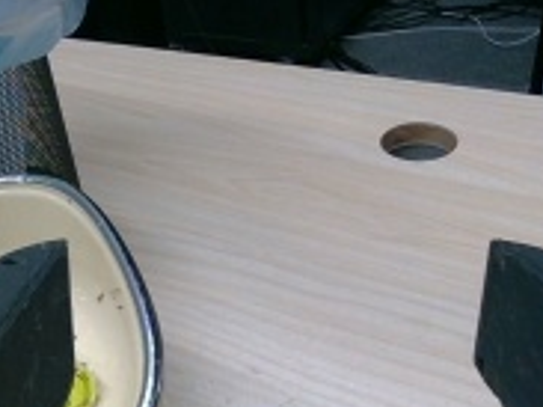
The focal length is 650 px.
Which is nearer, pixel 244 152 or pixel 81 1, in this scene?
pixel 81 1

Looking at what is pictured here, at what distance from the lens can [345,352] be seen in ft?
1.00

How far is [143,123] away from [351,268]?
237 mm

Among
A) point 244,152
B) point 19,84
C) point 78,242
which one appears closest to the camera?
point 78,242

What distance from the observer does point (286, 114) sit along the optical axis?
0.49 metres

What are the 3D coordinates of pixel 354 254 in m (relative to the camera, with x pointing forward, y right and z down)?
(0.359, 0.045, 0.028)

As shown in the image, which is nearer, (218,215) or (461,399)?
(461,399)

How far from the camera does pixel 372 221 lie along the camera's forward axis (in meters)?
0.38

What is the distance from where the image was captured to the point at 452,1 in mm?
2241

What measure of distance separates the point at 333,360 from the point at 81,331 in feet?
0.47

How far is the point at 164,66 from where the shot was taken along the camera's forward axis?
1.947 feet

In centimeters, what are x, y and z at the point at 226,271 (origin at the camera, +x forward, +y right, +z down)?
(35.7, -2.5, 3.8)

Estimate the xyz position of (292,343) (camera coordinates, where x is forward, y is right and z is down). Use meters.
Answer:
(0.311, 0.009, 0.068)

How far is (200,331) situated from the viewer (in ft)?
1.06

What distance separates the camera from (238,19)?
1823mm

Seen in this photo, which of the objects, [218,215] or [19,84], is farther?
[218,215]

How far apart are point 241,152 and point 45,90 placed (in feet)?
0.52

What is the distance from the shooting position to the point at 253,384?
29.3 centimetres

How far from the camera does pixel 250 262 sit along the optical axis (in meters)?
0.36

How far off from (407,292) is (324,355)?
0.06 meters

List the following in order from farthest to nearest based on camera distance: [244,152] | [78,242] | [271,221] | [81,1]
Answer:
[244,152]
[271,221]
[81,1]
[78,242]

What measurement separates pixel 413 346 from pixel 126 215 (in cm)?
20.1

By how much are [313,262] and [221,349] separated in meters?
0.07
